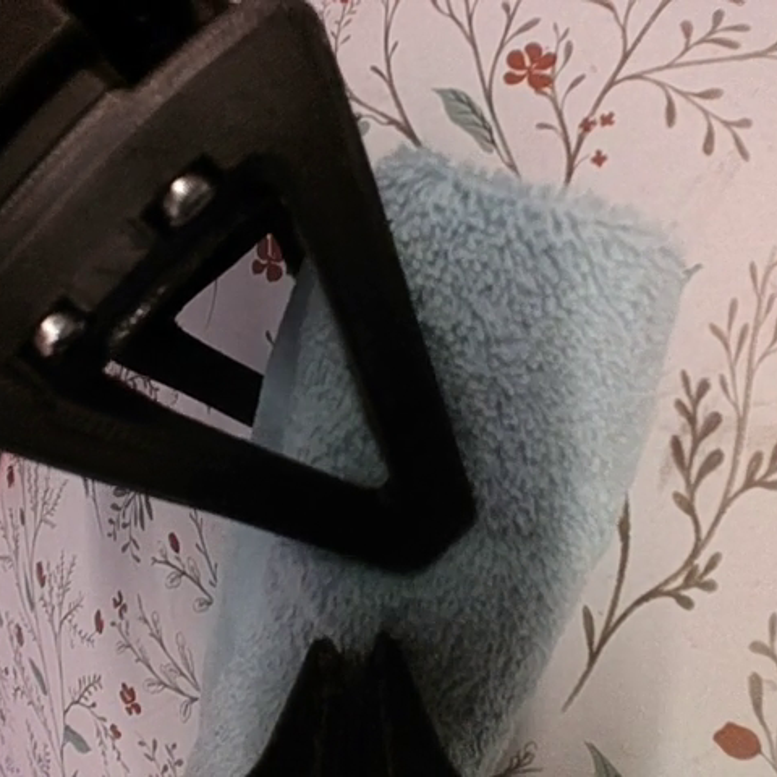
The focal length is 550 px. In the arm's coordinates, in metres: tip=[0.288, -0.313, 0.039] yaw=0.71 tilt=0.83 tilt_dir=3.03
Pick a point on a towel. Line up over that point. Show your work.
Towel: at (546, 292)
Going straight down, the gripper lands at: (426, 624)
Error right in the image ~ 0.027 m
Error up in the image ~ 0.073 m
Image right, in the arm's axes = (cos(yaw), sin(yaw)) = (cos(0.71), sin(0.71)) = (0.758, 0.652)
Image up, in the arm's axes = (-sin(yaw), cos(yaw)) = (-0.652, 0.758)
Move = error right * image right + error up * image up = 0.027 * (0.758, 0.652) + 0.073 * (-0.652, 0.758) = (-0.027, 0.073) m
New position = tip + move = (0.288, -0.313) + (-0.027, 0.073) = (0.261, -0.240) m
Distance to move = sqrt((-0.027)**2 + 0.073**2) = 0.078 m
Lined up before moving (within 0.02 m)? 0.078 >= 0.02, so no
